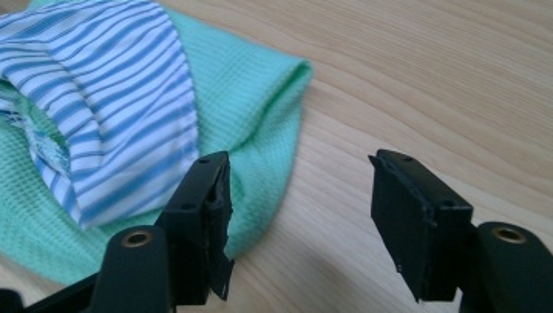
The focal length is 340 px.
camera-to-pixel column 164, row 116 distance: 5.5 inches
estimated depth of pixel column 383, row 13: 8.3 inches
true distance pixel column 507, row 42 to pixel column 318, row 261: 6.8 inches
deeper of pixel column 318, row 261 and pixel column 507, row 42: pixel column 507, row 42
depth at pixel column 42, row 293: 4.8 inches
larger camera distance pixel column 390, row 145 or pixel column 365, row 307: pixel column 390, row 145
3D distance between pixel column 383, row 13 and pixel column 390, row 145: 4.1 inches
